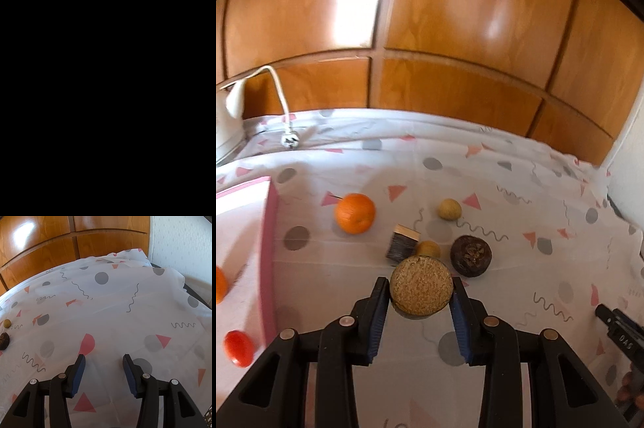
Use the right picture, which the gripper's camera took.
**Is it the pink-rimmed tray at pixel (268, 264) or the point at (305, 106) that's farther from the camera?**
the point at (305, 106)

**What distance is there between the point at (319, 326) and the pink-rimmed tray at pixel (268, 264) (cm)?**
about 7.4 centimeters

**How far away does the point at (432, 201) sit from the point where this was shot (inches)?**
about 10.0 inches

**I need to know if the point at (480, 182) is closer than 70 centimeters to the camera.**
yep

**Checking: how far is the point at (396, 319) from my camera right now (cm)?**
about 14.8 centimeters

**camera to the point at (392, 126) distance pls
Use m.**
about 0.351 meters

